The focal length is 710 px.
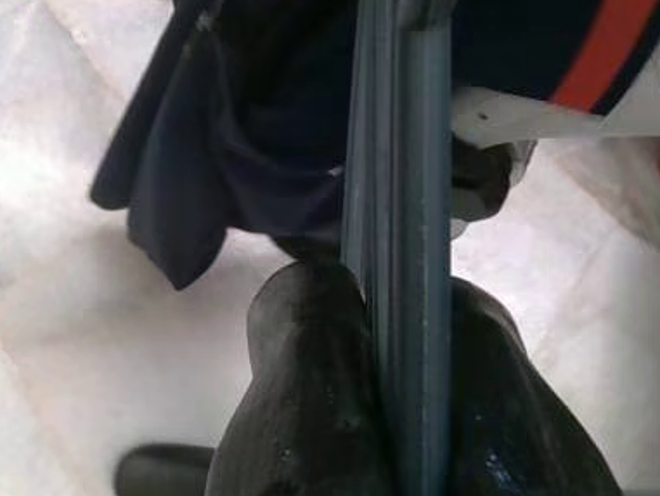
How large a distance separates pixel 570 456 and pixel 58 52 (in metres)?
0.808

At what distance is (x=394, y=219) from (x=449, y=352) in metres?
0.014

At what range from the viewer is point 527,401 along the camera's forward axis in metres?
0.065

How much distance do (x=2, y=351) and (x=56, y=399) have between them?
0.071 metres

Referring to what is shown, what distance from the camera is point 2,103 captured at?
0.733m

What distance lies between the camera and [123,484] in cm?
67.3

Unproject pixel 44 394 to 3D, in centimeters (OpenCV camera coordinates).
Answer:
(-27.8, 14.3, 67.8)

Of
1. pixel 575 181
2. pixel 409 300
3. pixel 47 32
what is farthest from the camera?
pixel 575 181

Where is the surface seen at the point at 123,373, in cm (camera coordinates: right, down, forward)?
(-20.7, 12.7, 70.3)

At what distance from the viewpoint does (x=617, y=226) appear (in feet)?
3.089

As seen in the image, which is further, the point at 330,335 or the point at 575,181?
the point at 575,181

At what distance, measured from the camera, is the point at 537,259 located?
89.2 cm

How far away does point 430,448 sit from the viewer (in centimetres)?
6.2

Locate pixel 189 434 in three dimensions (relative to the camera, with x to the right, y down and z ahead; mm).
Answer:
(-142, 188, 709)

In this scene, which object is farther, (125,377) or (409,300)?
(125,377)

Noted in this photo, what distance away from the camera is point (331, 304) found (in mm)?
80

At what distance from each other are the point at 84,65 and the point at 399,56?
0.776 meters

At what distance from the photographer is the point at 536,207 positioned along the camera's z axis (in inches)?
35.77

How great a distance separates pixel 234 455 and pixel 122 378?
673 millimetres

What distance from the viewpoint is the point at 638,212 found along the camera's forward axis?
0.959 meters

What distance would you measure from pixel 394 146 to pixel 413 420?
2.6cm

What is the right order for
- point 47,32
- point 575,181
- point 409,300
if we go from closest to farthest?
point 409,300 → point 47,32 → point 575,181

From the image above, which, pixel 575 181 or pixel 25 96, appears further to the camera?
pixel 575 181
